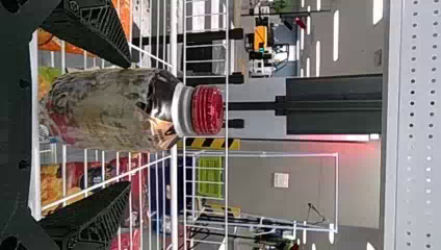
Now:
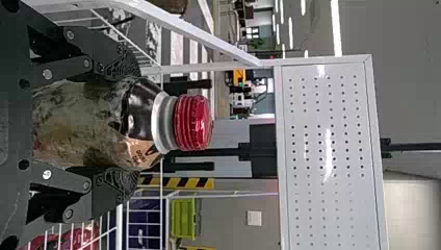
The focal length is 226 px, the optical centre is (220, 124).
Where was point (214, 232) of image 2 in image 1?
[239, 193]
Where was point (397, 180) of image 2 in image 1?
out of view
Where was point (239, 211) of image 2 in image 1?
[266, 173]
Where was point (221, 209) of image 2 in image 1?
[246, 170]
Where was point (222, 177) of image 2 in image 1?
[247, 138]
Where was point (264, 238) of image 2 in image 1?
[291, 199]
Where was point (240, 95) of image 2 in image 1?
[260, 62]
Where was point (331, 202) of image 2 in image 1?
out of view
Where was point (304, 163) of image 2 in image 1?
[424, 72]
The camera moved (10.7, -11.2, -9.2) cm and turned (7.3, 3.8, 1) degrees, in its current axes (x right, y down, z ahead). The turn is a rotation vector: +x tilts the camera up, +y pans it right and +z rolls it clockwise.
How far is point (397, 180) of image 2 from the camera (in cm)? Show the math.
Match in image 1: out of view, so can't triangulate
Depth: about 185.7 cm
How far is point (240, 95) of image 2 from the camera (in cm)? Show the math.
Match in image 1: (260, 62)
Lens distortion: small
Corrected for the turn = (260, 62) rotated by (-7.3, -3.8, -1) degrees = (243, 92)
Parallax in x = 243 - 240 = 3 px, too small to triangulate
Depth: about 873.2 cm
